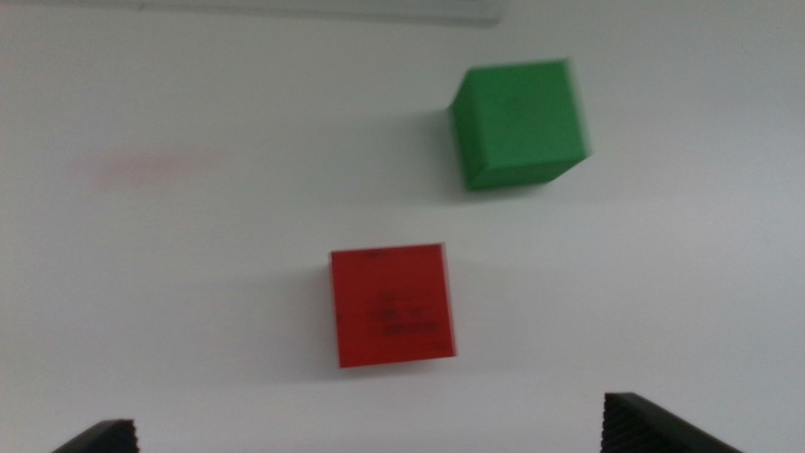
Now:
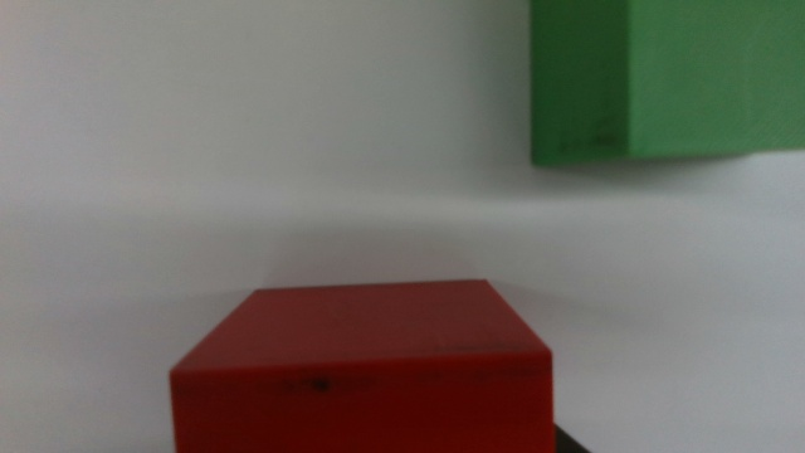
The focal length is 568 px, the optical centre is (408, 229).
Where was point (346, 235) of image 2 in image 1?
[421, 194]
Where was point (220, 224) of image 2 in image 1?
[366, 193]
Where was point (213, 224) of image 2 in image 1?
[363, 193]
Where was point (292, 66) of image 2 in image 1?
[394, 125]
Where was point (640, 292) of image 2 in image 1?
[552, 210]
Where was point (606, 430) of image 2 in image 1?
[547, 275]
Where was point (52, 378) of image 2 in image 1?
[288, 271]
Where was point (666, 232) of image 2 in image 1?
[559, 183]
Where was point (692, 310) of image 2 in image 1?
[576, 216]
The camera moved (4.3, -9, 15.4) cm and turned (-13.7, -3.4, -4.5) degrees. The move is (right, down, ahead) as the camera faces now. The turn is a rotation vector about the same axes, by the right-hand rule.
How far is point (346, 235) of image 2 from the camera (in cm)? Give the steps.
In image 1: (421, 194)
Lens distortion: small
With the camera's turn undone = (421, 194) rotated by (13.7, 3.4, 4.5) degrees = (465, 55)
Parallax in y = 55 − 235 = -180 px
Pixels from centre = 55 − 229 = -174 px
Depth = (focal length × move down − pixels from centre × move ahead) / parallax = (568 × (-9) − (-174) × 15.4) / (-180) = (-5112 − (-2679.6)) / (-180) = -2432.4 / (-180) = 13.5 cm
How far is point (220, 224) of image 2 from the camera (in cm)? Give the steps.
In image 1: (366, 193)
Lens distortion: small
With the camera's turn undone = (366, 193) rotated by (13.7, 3.4, 4.5) degrees = (407, 50)
Parallax in x = 407 − 220 = 187 px
Pixels from centre = 407 − 408 = -1 px
Depth = (focal length × move right − pixels from centre × move ahead) / parallax = (568 × 4.3 − (-1) × 15.4) / 187 = (2442.4 − (-15.4)) / 187 = 2457.8 / 187 = 13.1 cm
